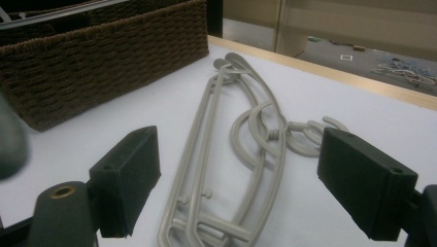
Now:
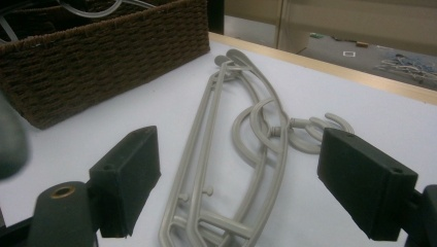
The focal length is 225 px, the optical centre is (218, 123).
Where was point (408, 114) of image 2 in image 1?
[404, 118]
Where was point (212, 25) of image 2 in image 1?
[211, 28]
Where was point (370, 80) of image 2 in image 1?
[367, 84]
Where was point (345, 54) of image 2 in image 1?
[343, 57]
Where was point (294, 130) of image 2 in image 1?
[292, 133]
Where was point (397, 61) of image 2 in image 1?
[393, 65]
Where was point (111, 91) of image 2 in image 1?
[111, 93]
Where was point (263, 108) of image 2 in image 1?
[261, 111]
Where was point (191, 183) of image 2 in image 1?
[190, 186]
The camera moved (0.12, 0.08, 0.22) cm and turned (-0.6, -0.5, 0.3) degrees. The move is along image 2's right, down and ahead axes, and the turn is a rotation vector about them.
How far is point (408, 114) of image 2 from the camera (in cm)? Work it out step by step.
In image 1: (404, 118)
Lens distortion: small
Corrected for the turn = (404, 118) rotated by (0.6, 0.5, -0.3) degrees = (407, 115)
Shift in x = 407 - 408 = -1 px, too small to triangulate
Depth ~ 32.4 cm
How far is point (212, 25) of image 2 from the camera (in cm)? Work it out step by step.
In image 1: (211, 28)
Lens distortion: small
Corrected for the turn = (211, 28) rotated by (0.6, 0.5, -0.3) degrees = (212, 25)
Shift in x = 212 - 212 = 0 px, too small to triangulate
Depth ~ 150.1 cm
